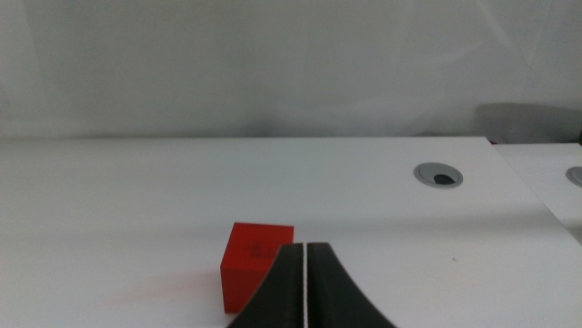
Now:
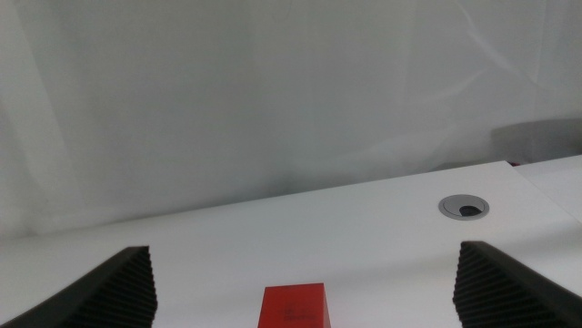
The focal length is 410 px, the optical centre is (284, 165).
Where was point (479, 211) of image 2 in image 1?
[453, 182]
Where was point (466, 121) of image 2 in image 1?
[455, 92]
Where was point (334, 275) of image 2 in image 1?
[304, 221]
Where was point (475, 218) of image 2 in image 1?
[447, 187]
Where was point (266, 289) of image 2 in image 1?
[235, 224]
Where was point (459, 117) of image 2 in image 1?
[450, 86]
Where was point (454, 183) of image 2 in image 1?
[432, 151]
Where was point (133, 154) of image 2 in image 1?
[108, 68]
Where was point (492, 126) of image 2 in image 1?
[479, 101]
